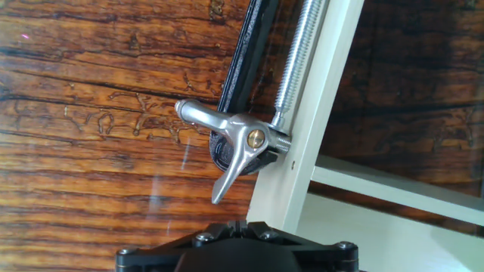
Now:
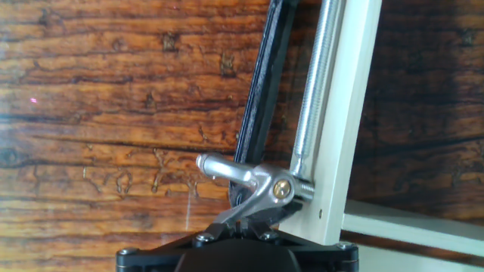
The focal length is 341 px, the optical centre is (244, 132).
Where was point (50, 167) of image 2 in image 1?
[31, 103]
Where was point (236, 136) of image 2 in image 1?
[221, 86]
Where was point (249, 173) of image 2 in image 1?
[225, 121]
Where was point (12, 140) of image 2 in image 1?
out of view
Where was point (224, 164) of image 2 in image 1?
[202, 111]
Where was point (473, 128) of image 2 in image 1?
[461, 95]
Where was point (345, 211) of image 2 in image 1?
[316, 164]
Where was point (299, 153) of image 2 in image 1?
[279, 106]
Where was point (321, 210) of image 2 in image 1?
[293, 162]
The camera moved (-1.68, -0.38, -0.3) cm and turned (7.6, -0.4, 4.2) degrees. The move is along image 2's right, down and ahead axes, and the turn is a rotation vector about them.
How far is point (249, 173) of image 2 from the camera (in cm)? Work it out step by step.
In image 1: (225, 121)
Lens distortion: small
Corrected for the turn = (225, 121) rotated by (-7.6, 0.4, -4.2) degrees = (228, 168)
Shift in x = 228 - 249 = -21 px
Pixels from centre = 228 - 244 = -16 px
Depth = (focal length × move right - pixels from centre × move ahead) / shift = (341 × (-1.68) - (-16) × (-0.3)) / (-21) = (-572.88 - 4.8) / (-21) = -577.68 / (-21) = 27.5 cm
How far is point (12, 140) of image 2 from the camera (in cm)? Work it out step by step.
In image 1: out of view, so can't triangulate
Depth ≈ 41.2 cm
